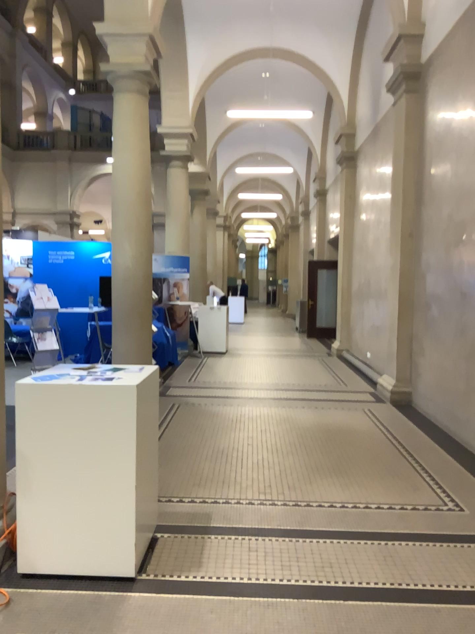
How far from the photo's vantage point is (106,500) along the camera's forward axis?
8.55 feet

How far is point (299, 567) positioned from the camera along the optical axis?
109 inches

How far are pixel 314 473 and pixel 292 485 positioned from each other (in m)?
0.32

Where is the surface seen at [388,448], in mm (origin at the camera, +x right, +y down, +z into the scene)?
(1367, 1243, 4723)

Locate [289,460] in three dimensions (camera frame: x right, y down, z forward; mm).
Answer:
(443, 1258, 4387)

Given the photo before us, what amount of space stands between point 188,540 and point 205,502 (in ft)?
1.77

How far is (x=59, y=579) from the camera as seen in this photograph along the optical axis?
2.60 m

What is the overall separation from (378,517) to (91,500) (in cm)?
185

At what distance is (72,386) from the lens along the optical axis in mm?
2570

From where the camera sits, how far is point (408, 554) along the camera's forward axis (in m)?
2.93

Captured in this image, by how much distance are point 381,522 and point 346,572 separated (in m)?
0.67

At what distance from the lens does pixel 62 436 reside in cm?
260

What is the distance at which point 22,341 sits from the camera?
10.2 feet

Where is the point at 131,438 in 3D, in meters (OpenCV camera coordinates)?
(-0.52, 0.63, 2.59)

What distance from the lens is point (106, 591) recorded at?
2.50 metres

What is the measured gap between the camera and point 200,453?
453 centimetres
